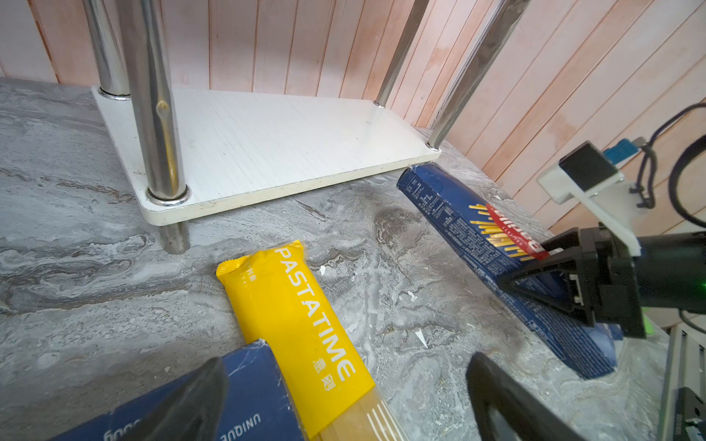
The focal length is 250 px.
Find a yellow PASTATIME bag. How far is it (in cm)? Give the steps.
Location: (275, 294)
Opposite edges: (253, 254), (338, 415)
Size in the image = √((338 - 253)² + (415 - 254)²) = 182 px
Real size ≈ 14.5 cm
Distance from the camera = focal length · real size / size in the image = 250 · 14.5 / 182 = 19.9 cm
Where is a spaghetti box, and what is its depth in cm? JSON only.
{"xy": [258, 415], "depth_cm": 12.5}
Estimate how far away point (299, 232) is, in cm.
31.6
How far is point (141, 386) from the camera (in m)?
0.17
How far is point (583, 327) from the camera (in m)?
0.23
